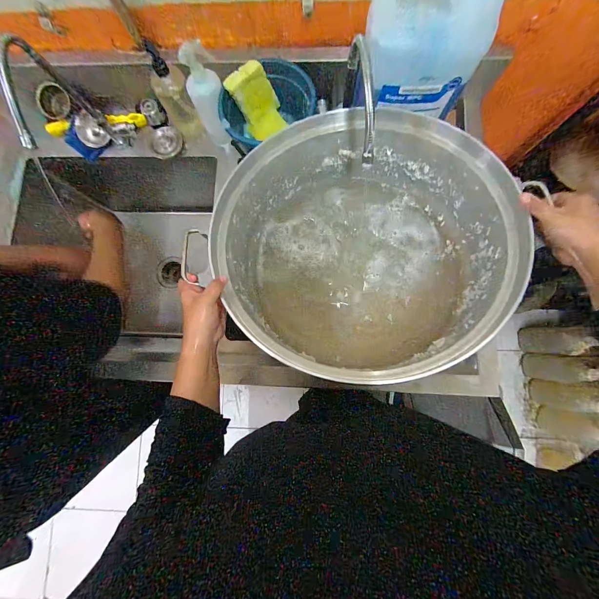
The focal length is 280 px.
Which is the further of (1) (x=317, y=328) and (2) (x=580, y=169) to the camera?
(2) (x=580, y=169)

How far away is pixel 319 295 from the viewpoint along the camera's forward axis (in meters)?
0.60

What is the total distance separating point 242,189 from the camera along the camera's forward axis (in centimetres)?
50.3

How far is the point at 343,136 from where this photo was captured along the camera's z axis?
0.55 meters

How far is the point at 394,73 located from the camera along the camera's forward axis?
477 mm

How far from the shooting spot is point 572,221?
0.38m

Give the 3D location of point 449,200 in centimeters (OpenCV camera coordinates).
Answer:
(28.8, -18.9, 53.4)

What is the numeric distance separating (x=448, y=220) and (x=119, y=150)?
0.80 m

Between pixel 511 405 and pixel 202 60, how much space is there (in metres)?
1.80

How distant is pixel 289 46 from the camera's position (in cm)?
58.3

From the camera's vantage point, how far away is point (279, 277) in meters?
0.61

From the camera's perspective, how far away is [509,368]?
4.625 ft

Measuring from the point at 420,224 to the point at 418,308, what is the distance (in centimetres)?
18.1

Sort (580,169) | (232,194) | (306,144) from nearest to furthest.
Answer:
(232,194) → (306,144) → (580,169)

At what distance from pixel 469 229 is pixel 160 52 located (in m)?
0.68

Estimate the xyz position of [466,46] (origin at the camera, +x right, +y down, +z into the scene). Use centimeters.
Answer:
(26.2, -39.8, 43.9)

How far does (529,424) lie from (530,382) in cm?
20.3

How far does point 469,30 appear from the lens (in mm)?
423

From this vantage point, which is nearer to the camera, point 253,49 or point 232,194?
point 232,194

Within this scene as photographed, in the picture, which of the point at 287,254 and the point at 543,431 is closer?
the point at 287,254

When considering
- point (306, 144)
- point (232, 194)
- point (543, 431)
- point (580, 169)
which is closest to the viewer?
point (232, 194)

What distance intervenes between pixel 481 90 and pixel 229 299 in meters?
0.75

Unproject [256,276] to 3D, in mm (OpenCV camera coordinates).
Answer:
(-93, -49, 600)
